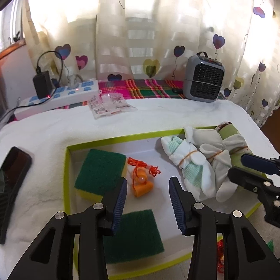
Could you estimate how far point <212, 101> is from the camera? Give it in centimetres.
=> Approximately 34.4 cm
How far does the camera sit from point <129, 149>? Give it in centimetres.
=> Approximately 18.0 cm
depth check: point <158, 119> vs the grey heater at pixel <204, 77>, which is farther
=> The grey heater at pixel <204, 77>
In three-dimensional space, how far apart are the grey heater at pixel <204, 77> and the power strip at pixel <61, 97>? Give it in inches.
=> Approximately 14.5 in
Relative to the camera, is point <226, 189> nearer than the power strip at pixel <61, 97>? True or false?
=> True
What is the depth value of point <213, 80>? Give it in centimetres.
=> Approximately 29.9 cm
